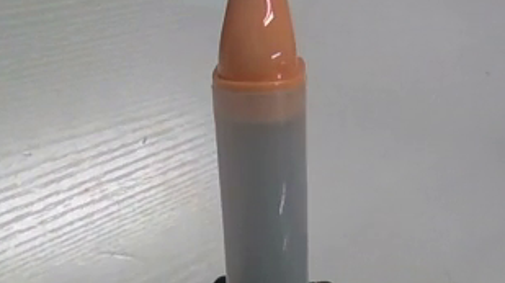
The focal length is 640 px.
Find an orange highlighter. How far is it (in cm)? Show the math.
Location: (260, 77)
Edge pixels: (221, 185), (306, 184)
Size in pixels = sqrt((306 - 221)^2 + (185 - 184)^2) = 85 px
True size: about 1.3 cm
Distance from the camera = focal length * true size / size in pixels = 640 * 1.3 / 85 = 9.8 cm
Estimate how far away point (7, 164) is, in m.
0.261
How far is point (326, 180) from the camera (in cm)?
33.3
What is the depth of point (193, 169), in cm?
30.0
